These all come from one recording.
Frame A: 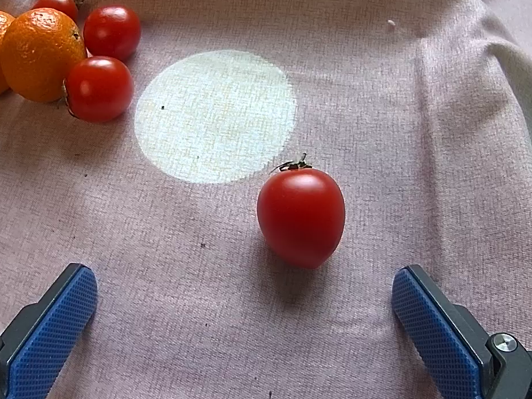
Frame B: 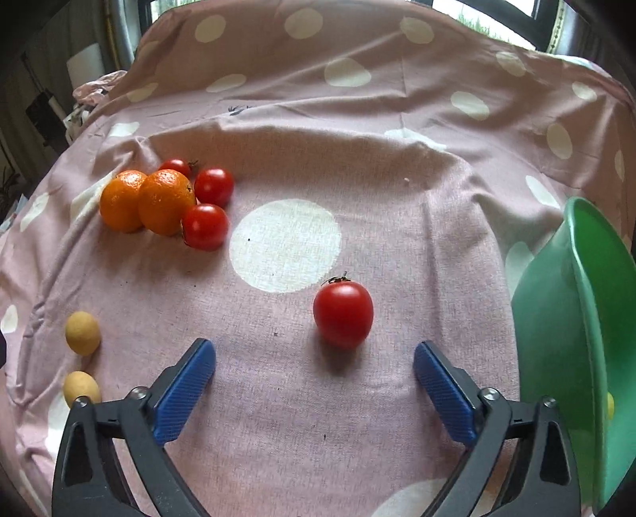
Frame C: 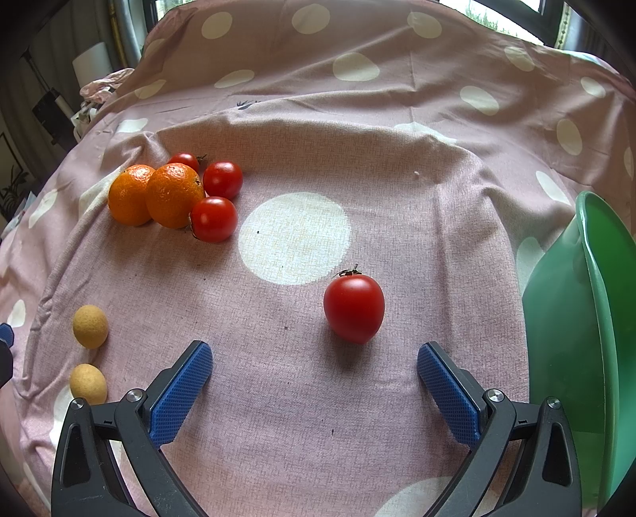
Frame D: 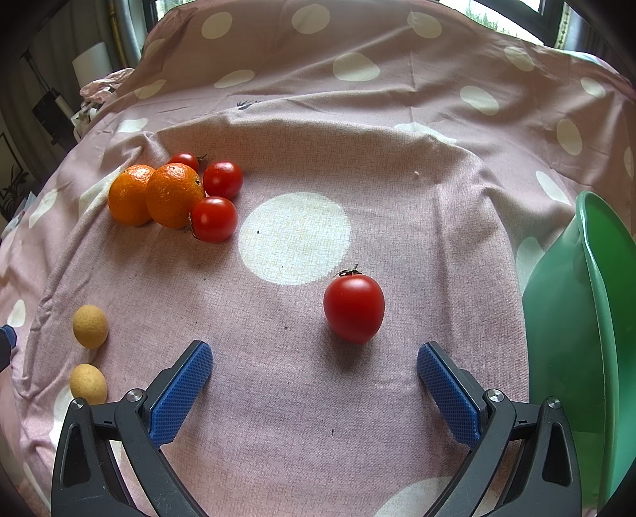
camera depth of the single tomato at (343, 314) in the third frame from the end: 10.0 cm
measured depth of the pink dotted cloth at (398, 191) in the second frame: 15.8 cm
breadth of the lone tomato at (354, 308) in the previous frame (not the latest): 2.9 cm
